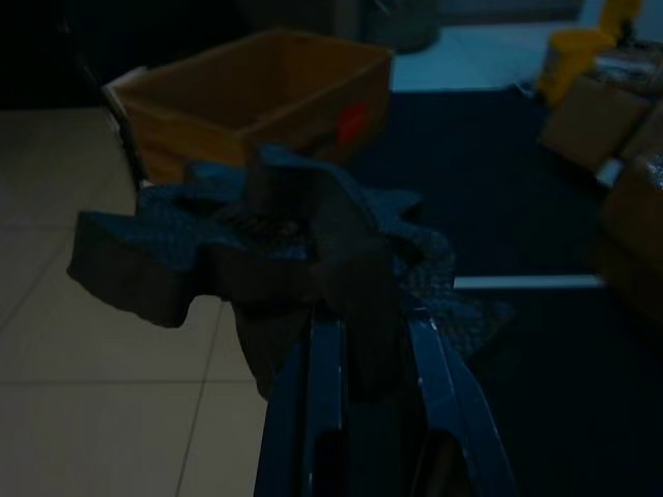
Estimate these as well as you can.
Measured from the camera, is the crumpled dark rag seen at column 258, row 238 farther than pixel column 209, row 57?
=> No
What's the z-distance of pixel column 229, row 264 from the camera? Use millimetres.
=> 109 millimetres
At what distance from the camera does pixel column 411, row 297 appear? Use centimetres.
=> 9.8 centimetres
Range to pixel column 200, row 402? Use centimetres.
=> 92.6 centimetres
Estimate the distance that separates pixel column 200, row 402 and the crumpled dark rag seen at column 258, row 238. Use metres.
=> 0.925 metres
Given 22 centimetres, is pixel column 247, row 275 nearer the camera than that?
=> Yes
